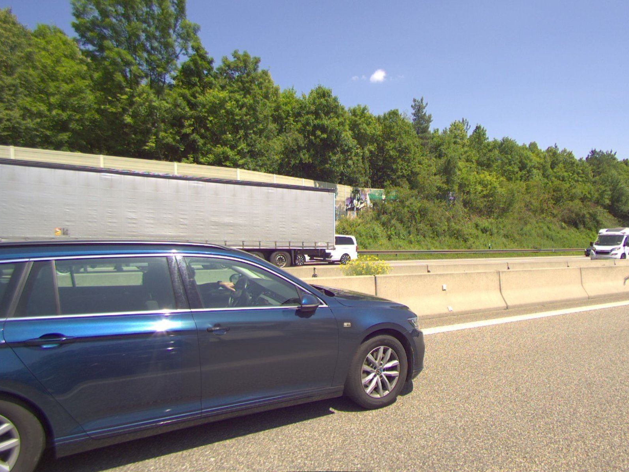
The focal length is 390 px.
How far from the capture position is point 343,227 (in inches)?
786

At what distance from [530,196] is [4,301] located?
63.6 metres

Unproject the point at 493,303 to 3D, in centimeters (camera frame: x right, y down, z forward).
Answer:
(390, 141, 828)

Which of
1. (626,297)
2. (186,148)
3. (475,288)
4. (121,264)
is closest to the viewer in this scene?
(121,264)

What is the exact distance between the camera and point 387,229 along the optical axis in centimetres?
3944

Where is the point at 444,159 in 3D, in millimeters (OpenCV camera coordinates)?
(16240, -9185, 47732)

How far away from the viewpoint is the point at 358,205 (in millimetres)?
43845

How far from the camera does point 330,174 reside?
4138 centimetres

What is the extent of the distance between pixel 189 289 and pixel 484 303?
7.13 meters

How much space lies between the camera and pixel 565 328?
21.3 ft

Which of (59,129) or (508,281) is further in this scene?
(59,129)

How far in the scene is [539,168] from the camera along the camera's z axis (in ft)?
230

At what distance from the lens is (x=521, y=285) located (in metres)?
9.00

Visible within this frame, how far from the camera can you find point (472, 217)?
50.0 meters

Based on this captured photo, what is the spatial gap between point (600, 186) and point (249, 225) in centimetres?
7174

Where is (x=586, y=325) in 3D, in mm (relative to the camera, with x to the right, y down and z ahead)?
(4828, 1524, 6660)

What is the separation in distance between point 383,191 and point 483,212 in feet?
71.4

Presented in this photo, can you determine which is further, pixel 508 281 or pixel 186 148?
pixel 186 148

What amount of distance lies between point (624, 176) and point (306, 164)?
71.8 m

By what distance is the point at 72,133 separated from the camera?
81.4 ft

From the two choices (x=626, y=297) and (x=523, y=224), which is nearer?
(x=626, y=297)

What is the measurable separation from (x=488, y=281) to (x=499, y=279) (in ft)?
1.29

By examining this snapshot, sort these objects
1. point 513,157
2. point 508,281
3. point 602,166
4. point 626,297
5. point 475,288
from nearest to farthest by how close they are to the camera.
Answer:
point 475,288 → point 508,281 → point 626,297 → point 513,157 → point 602,166
